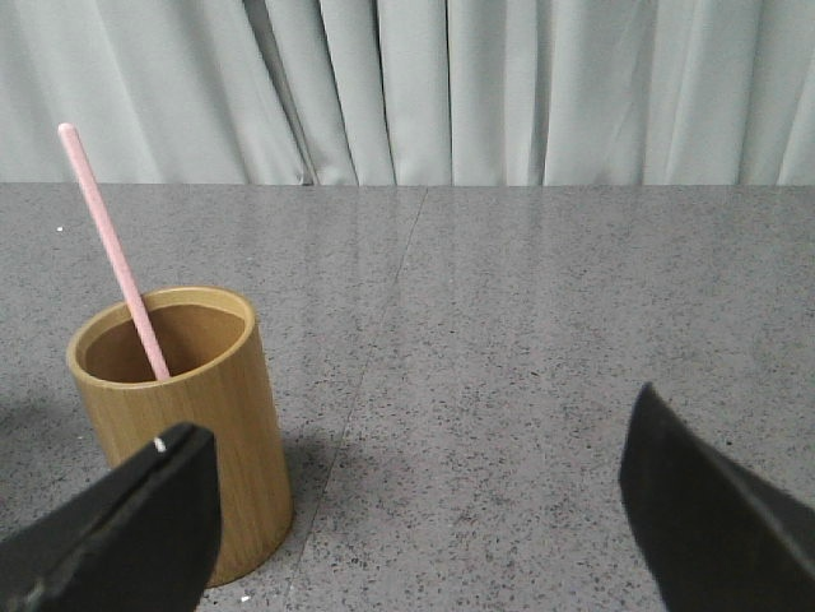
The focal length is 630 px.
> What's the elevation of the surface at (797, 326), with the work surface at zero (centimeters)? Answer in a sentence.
Its height is 0.0 cm.
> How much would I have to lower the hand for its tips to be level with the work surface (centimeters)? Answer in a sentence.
The drop is 19.7 cm.
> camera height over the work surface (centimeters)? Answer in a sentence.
The camera is at 28.4 cm.
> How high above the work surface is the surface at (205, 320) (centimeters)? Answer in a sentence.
Its height is 11.2 cm.
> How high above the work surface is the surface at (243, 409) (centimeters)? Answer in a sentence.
It's 9.8 cm up.
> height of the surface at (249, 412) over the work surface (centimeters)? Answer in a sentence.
It's 9.4 cm up.
